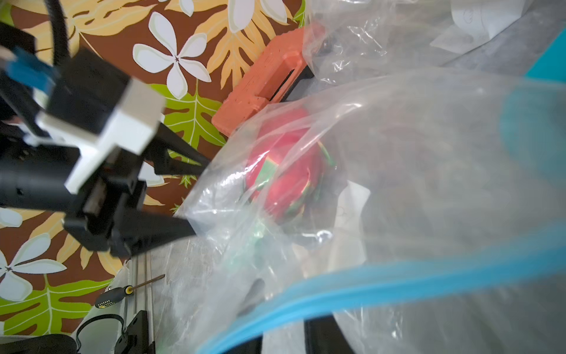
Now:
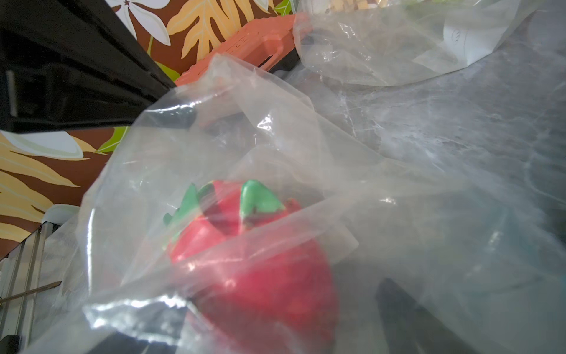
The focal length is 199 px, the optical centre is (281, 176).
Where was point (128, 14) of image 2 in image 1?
[179, 67]
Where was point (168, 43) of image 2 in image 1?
[209, 80]
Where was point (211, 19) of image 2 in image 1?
[240, 48]
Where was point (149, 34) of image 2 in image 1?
[195, 78]
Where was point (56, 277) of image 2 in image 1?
[161, 271]
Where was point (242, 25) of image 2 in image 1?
[266, 44]
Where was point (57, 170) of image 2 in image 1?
[149, 195]
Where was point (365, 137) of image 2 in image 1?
[383, 135]
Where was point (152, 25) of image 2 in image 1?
[196, 70]
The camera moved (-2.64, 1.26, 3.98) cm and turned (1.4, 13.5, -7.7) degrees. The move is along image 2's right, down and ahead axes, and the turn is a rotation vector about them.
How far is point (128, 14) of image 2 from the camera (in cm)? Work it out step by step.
Match in image 1: (179, 67)
Lens distortion: small, but non-square pixels can throw off triangulation
Estimated depth ~ 34.0 cm
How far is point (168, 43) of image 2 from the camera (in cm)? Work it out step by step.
Match in image 1: (209, 80)
Lens distortion: small, but non-square pixels can throw off triangulation
Estimated depth ~ 39.3 cm
